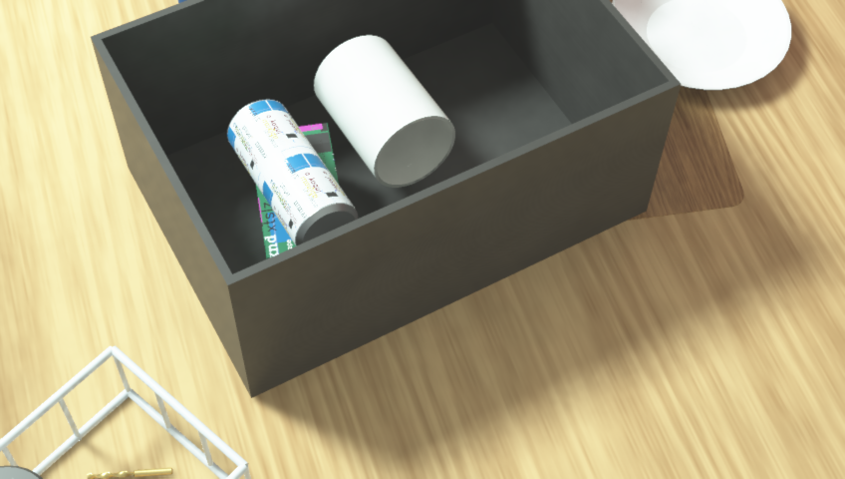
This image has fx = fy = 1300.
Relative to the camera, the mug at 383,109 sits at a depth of 105.3 centimeters.
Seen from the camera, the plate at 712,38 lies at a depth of 125.1 centimeters.
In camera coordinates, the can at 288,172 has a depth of 99.3 centimeters.
